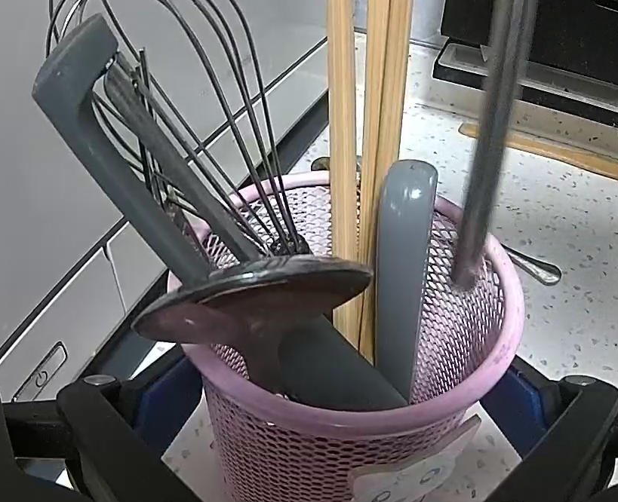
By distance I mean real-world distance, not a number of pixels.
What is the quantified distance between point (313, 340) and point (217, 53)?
0.472 feet

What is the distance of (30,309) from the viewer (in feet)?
0.49

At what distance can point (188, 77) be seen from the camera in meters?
0.20

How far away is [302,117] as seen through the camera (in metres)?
0.34

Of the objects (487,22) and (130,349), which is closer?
(130,349)

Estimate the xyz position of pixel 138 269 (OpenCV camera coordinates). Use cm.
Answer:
(-6.4, 0.7, 20.7)

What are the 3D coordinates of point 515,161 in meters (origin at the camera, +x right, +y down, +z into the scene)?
(0.135, -0.058, 0.350)

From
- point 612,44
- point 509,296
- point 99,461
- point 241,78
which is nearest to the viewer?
point 99,461

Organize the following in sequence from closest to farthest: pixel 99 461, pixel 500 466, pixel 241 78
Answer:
1. pixel 99 461
2. pixel 500 466
3. pixel 241 78

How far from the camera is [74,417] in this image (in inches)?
3.21

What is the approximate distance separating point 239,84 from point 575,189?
225mm

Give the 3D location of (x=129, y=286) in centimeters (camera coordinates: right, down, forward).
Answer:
(-6.7, 1.4, 20.3)

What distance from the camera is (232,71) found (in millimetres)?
232

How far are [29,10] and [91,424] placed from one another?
96 millimetres

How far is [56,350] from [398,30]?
139mm

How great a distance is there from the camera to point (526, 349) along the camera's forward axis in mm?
242

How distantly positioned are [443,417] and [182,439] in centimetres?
13.1

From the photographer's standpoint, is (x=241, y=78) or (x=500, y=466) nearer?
(x=500, y=466)

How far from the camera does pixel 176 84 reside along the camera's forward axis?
0.643ft

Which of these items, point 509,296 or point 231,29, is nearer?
point 509,296

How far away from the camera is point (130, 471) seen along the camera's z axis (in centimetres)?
7.1

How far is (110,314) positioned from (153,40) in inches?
3.80

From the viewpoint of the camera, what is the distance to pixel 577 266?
0.28 metres
